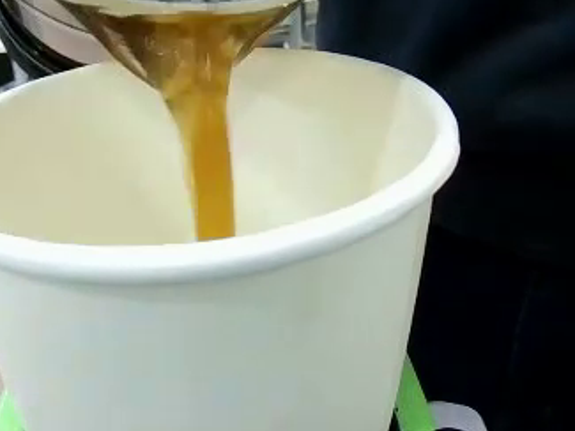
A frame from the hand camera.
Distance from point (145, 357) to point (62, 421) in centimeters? ~2.2 cm
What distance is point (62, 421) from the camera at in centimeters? ~8.2 cm
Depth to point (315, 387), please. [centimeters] ~8.0 cm
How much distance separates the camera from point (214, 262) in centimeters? ~6.4 cm
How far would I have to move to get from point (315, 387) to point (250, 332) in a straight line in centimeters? ~1.5 cm
